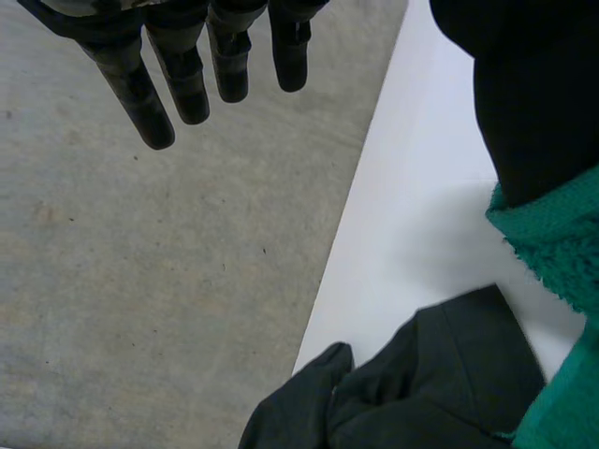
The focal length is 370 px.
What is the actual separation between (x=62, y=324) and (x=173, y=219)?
0.214 m

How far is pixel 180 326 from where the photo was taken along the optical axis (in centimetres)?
54.7

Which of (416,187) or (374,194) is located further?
(374,194)

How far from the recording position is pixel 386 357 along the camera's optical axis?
0.247m

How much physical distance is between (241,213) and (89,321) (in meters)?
0.266

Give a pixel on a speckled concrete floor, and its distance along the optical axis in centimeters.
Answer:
[139, 281], 53.4 centimeters

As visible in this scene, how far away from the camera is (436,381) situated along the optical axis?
0.627ft

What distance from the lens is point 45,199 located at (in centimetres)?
50.6

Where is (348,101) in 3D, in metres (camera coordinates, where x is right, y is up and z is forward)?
(0.076, 0.201, 0.582)

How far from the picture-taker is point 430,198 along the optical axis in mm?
320

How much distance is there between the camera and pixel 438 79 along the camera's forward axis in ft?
1.247

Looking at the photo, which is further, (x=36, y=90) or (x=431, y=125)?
(x=36, y=90)

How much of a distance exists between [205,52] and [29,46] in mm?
232

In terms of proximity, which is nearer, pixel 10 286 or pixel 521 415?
pixel 521 415

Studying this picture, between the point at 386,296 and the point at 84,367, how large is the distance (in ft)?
1.481

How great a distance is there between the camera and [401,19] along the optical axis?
592 millimetres

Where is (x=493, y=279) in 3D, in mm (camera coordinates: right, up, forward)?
(115, -31, 218)

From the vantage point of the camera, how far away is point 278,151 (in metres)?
0.564
